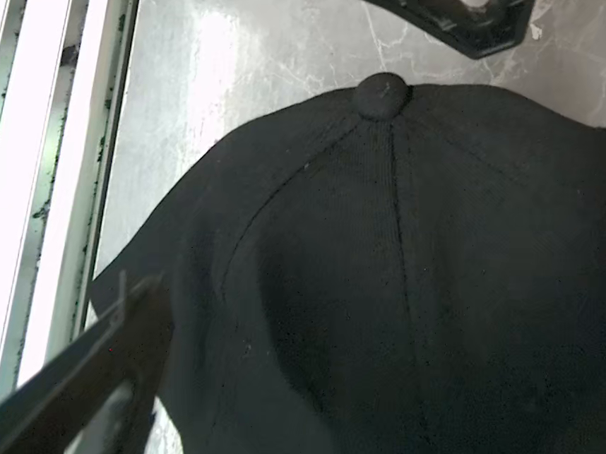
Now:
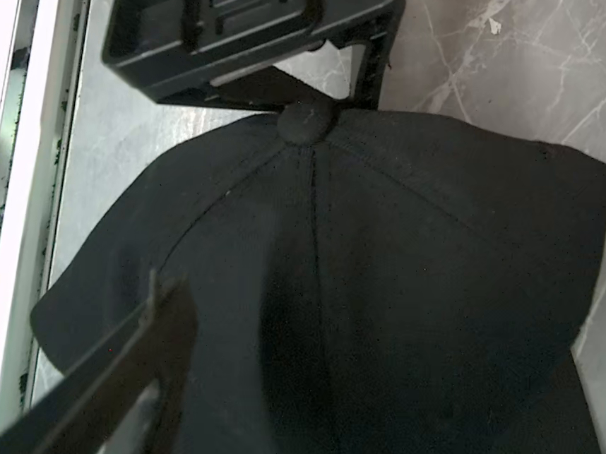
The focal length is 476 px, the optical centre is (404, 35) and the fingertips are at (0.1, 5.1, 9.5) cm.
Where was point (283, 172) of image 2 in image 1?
[361, 146]
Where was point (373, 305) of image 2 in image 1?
[458, 284]
